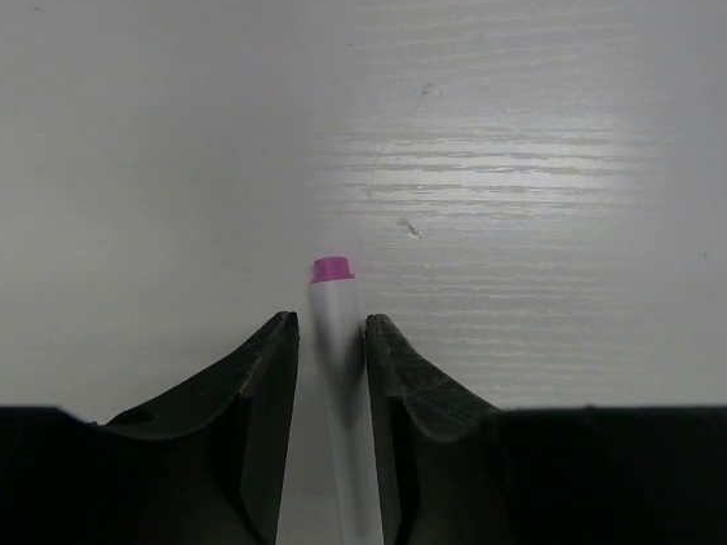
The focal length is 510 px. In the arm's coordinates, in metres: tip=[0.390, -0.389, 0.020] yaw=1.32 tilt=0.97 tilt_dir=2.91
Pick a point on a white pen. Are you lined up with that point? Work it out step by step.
White pen: pixel (340, 389)
Where the gripper would land, going straight down: (328, 323)
Offset right in the image: about 0.004 m
Offset up in the image: about -0.020 m
Image right, in the arm's axes = (cos(yaw), sin(yaw)) = (cos(1.32), sin(1.32)) = (0.248, 0.969)
Image up, in the arm's axes = (-sin(yaw), cos(yaw)) = (-0.969, 0.248)
Move = offset right * image right + offset up * image up = 0.004 * (0.248, 0.969) + (-0.020) * (-0.969, 0.248) = (0.020, -0.001) m
Goal = tip + move = (0.390, -0.389) + (0.020, -0.001) = (0.410, -0.390) m
Length of the move = sqrt(0.020^2 + (-0.001)^2) = 0.02002 m
Lined up (within 0.02 m)? 0.02002 >= 0.02, so no
